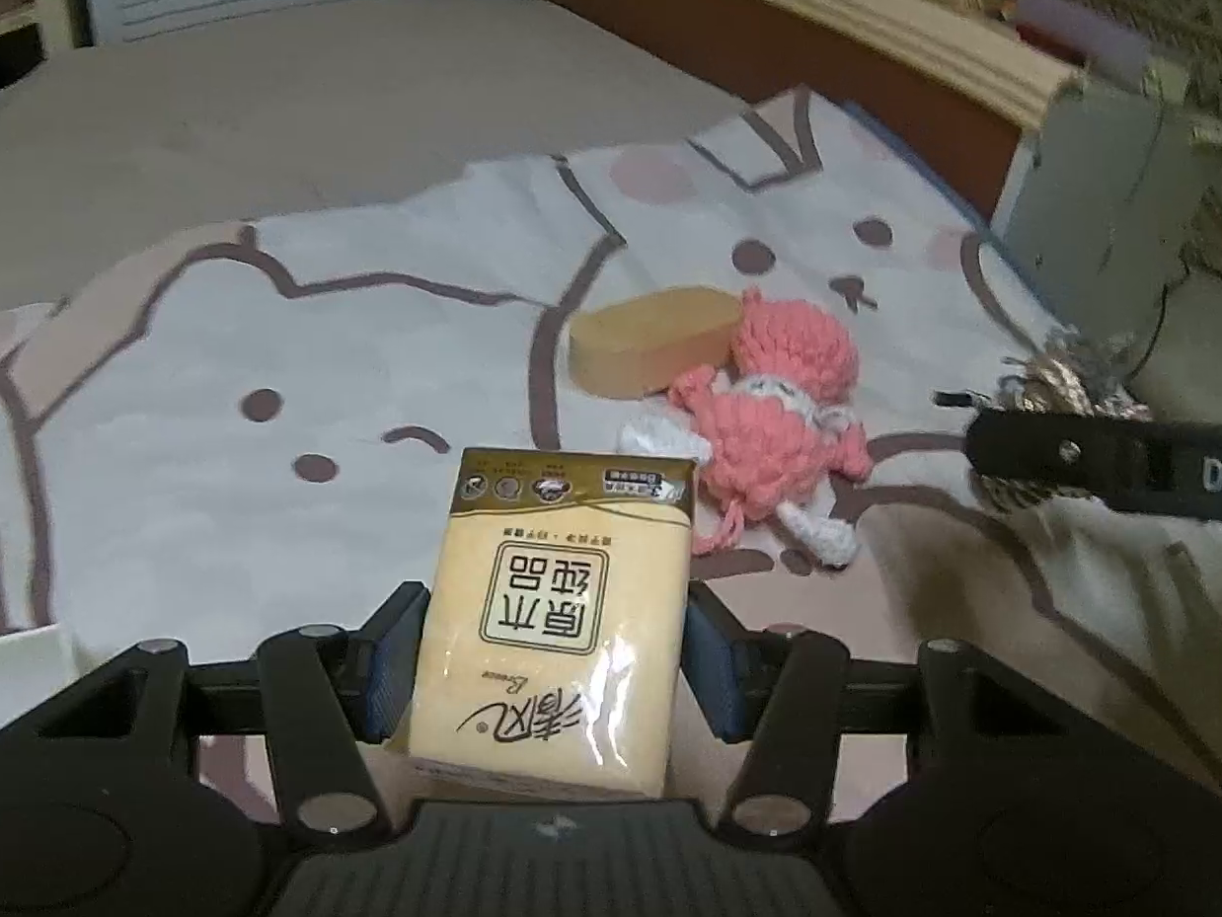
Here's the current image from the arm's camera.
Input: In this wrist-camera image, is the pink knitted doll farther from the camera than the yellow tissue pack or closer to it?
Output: farther
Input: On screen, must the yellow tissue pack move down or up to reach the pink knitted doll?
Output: up
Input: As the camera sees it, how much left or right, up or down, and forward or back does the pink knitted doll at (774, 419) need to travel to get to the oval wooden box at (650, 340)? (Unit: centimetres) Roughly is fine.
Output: left 4 cm, up 4 cm, forward 6 cm
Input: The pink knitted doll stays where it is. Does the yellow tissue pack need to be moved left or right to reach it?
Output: right
